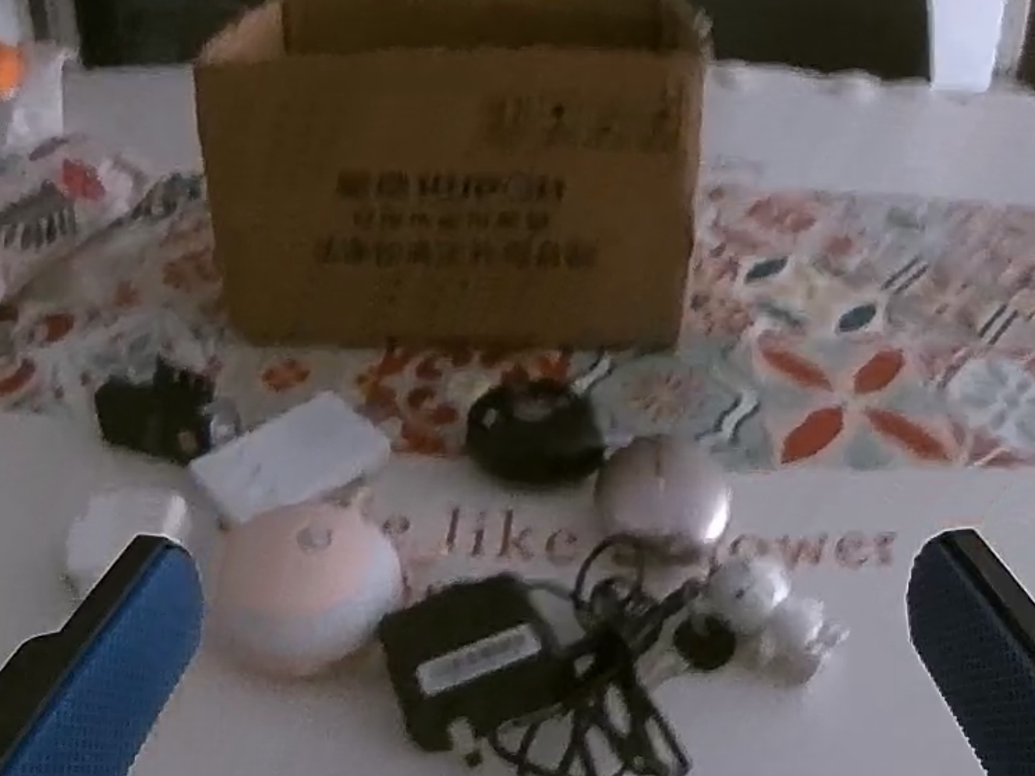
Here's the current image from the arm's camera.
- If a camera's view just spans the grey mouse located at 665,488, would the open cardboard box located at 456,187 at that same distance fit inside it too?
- no
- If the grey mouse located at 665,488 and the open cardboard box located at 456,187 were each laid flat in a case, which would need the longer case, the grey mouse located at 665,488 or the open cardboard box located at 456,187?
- the open cardboard box
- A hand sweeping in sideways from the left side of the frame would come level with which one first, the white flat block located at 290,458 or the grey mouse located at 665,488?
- the white flat block
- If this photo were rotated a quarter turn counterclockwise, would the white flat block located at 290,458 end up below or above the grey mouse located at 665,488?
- below
